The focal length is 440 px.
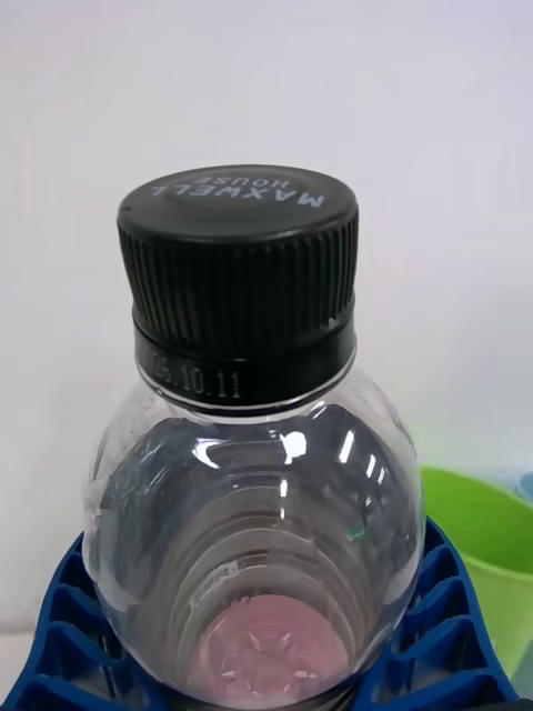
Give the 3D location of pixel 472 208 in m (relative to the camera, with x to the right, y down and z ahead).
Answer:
(0.205, -0.148, 0.428)

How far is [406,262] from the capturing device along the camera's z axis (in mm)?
428

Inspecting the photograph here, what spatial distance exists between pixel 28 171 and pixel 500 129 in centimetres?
42.3

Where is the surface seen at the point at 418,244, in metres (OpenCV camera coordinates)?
(0.150, -0.111, 0.426)

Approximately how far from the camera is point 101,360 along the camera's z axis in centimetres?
38.8

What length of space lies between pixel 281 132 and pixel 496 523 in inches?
17.38

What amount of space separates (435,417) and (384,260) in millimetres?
189

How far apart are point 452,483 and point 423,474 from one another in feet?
0.105

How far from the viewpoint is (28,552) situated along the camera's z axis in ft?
1.374

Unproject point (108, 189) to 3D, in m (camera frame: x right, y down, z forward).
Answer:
(-0.128, -0.138, 0.355)

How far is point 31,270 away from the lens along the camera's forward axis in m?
0.358

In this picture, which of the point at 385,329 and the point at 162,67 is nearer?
the point at 162,67

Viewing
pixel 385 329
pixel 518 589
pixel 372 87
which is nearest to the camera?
pixel 518 589

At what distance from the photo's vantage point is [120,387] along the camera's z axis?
396mm

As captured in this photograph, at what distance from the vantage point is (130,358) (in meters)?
0.392

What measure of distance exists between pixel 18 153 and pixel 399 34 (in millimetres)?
331

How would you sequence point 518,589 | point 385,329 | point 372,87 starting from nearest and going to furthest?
point 518,589, point 372,87, point 385,329

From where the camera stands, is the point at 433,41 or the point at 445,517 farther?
the point at 445,517

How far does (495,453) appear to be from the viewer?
0.524 m

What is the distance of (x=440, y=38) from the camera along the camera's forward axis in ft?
1.246

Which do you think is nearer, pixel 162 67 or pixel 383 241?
pixel 162 67

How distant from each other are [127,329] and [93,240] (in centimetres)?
7.9

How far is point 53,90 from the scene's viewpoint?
1.084 ft
